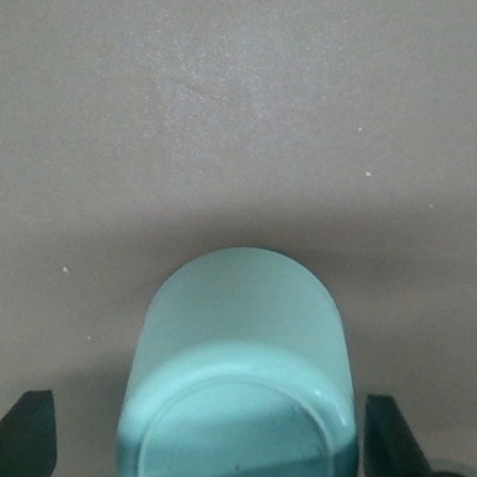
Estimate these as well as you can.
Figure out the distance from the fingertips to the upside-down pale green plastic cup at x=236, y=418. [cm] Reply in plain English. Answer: My estimate: 4.6 cm.
